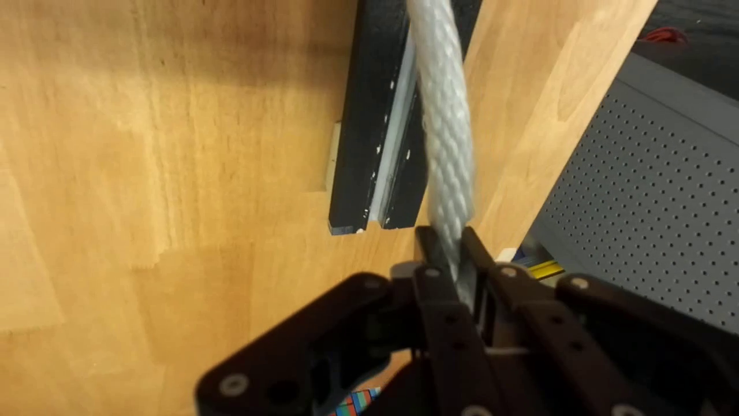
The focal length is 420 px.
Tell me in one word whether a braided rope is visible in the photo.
Yes
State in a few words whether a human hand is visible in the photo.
No, no hand is visible.
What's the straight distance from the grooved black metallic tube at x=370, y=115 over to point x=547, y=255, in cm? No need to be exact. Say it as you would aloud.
one hundred eight centimetres
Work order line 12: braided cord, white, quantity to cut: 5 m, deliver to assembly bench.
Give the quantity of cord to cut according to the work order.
5 m
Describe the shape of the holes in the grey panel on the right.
The holes are small and round.
